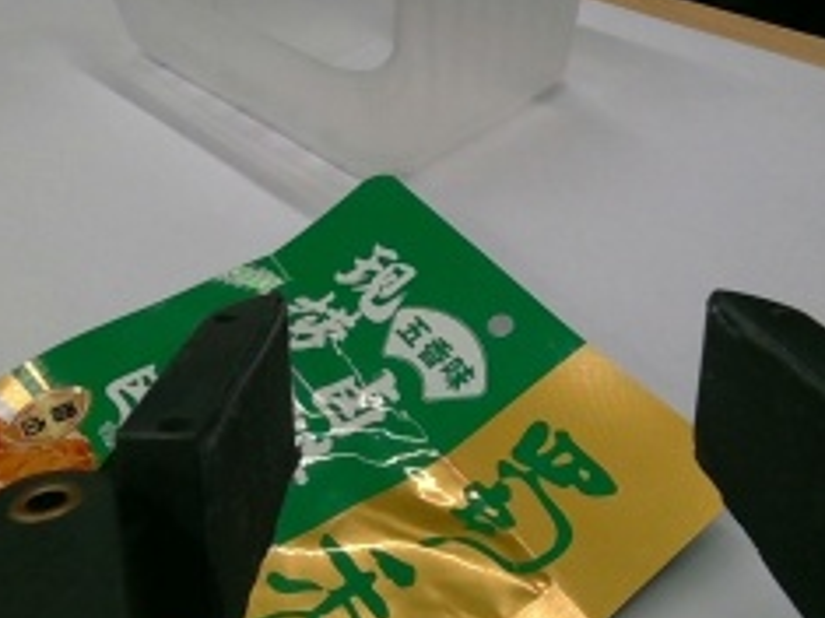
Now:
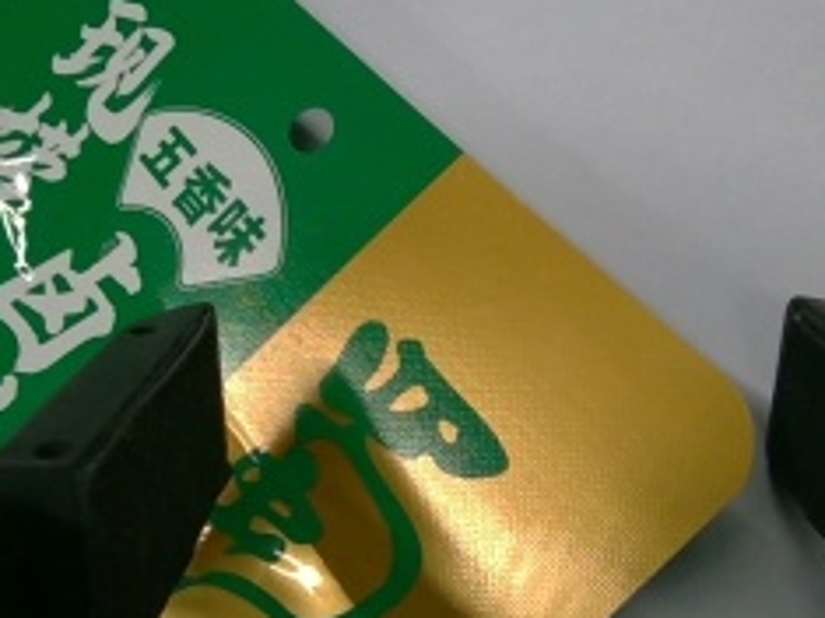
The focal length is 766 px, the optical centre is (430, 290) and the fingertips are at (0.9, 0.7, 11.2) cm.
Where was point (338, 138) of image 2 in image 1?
[516, 330]
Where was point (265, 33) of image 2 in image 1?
[471, 273]
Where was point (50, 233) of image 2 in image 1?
[341, 366]
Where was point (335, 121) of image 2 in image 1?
[514, 321]
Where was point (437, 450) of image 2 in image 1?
[579, 483]
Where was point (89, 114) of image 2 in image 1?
[361, 305]
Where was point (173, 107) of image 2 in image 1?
[416, 306]
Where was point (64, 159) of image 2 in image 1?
[346, 328]
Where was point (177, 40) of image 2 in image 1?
[417, 271]
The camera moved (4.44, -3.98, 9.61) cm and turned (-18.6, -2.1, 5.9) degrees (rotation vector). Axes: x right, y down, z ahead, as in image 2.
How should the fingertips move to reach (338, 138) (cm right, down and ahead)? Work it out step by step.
Match in image 1: (516, 330)
Lens distortion: small
Corrected for the turn = (516, 330) rotated by (18.6, 2.1, -5.9) degrees = (539, 65)
Disparity in x = 539 − 338 = 201 px
Pixels from centre = 539 − 430 = 109 px
Depth = (focal length × move right − pixels from centre × move ahead) / disparity = (766 × 4.44 − 109 × 9.61) / 201 = (3401.04 − 1047.49) / 201 = 2353.55 / 201 = 11.7 cm
Right of the camera = (x − centre x) × depth / focal length = (338 − 430) × 11.7 / 766 = -1.4 cm
Down from the camera = (y − centre y) × depth / focal length = (138 − 290) × 11.7 / 766 = -2.3 cm
From the fingertips = (right, down, depth) − fingertips = (-1.4, -2.3, 11.7) − (0.9, 0.7, 11.2) = (-2.3, -3.0, 0.5) cm
Between the fingers? no
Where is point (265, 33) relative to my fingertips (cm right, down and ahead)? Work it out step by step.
Match in image 1: (471, 273)
Lens distortion: small
Corrected for the turn = (471, 273) rotated by (18.6, 2.1, -5.9) degrees = (487, 7)
Disparity in x = 487 − 265 = 222 px
Pixels from centre = 487 − 430 = 57 px
Depth = (focal length × move right − pixels from centre × move ahead) / disparity = (766 × 4.44 − 57 × 9.61) / 222 = (3401.04 − 547.77) / 222 = 2853.27 / 222 = 12.9 cm
Right of the camera = (x − centre x) × depth / focal length = (265 − 430) × 12.9 / 766 = -2.8 cm
Down from the camera = (y − centre y) × depth / focal length = (33 − 290) × 12.9 / 766 = -4.3 cm
From the fingertips = (right, down, depth) − fingertips = (-2.8, -4.3, 12.9) − (0.9, 0.7, 11.2) = (-3.7, -5.0, 1.7) cm
Between the fingers? no
